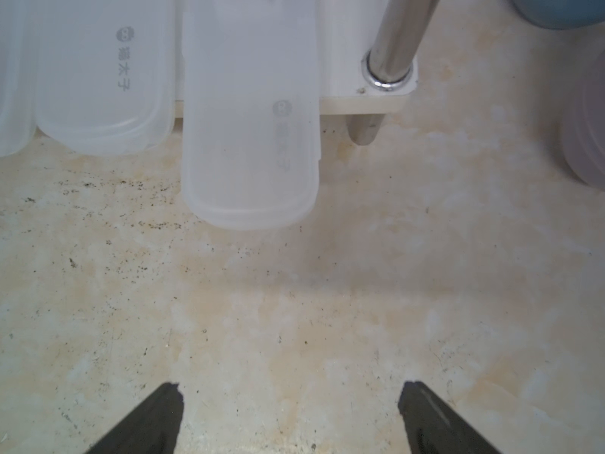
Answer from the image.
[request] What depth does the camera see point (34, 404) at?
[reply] It's roughly 18.2 centimetres from the lens.
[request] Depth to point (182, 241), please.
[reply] The depth is 20.6 centimetres.
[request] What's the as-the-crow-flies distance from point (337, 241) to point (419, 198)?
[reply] 7.4 centimetres
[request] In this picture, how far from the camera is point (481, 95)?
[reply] Roughly 22.9 centimetres from the viewpoint.
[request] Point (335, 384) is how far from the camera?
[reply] Point (335, 384) sits about 18.5 centimetres away.
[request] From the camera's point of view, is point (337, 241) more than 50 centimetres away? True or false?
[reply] False.
